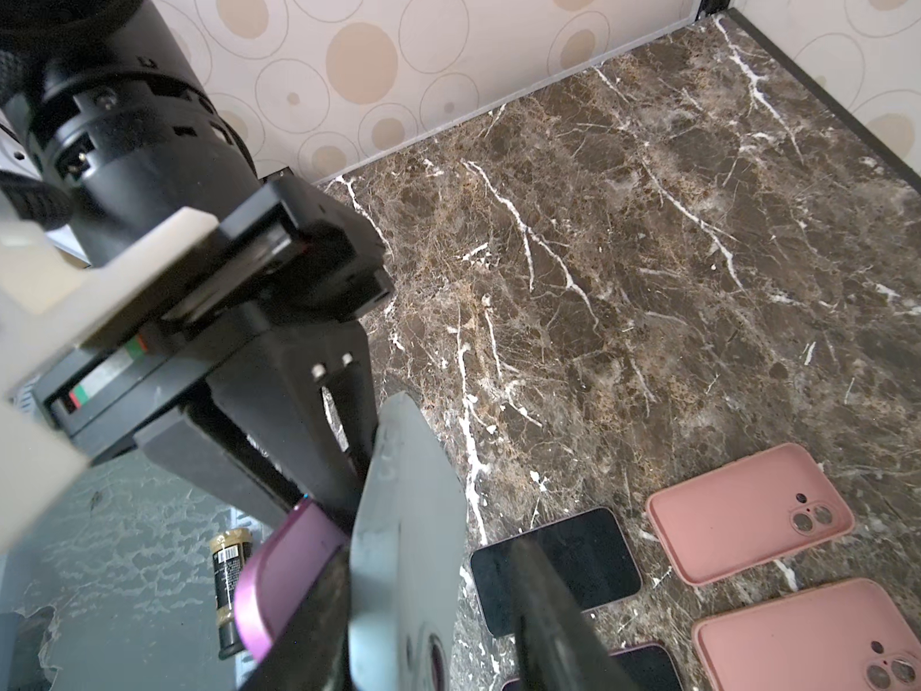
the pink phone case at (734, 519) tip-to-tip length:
15.3 cm.
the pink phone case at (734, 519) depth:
34.7 cm.
